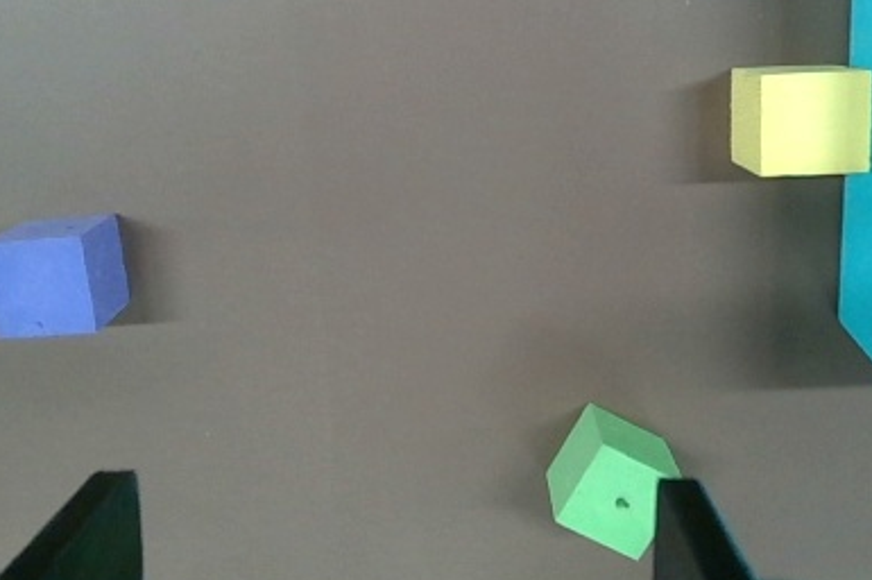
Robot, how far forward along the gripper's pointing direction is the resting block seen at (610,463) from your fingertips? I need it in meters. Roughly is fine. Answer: Close to 0.36 m.
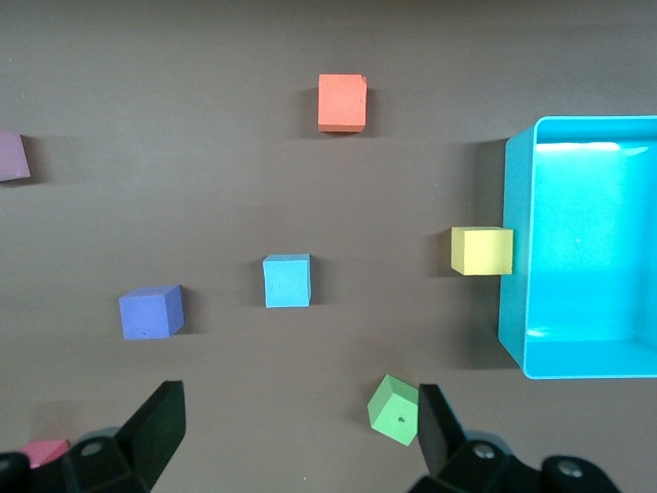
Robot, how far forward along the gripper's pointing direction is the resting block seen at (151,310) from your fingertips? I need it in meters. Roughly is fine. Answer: Close to 0.36 m.
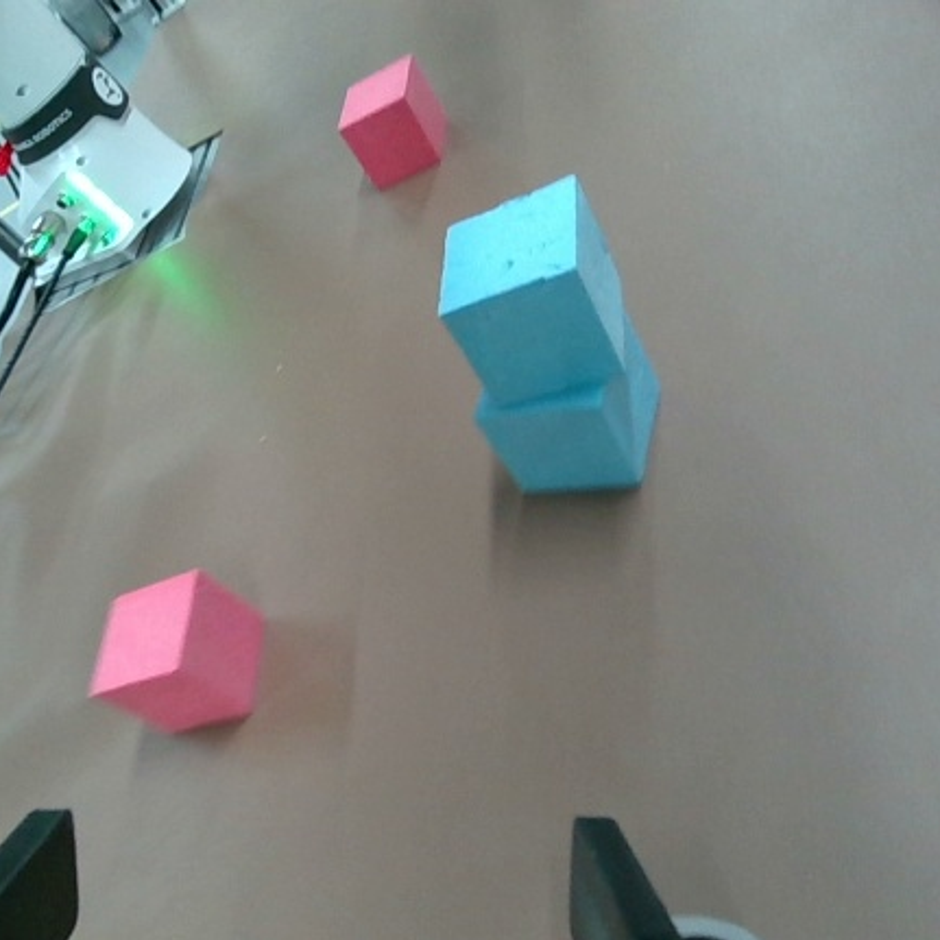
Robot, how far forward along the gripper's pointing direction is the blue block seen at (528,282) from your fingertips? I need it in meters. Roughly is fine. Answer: Close to 0.16 m.
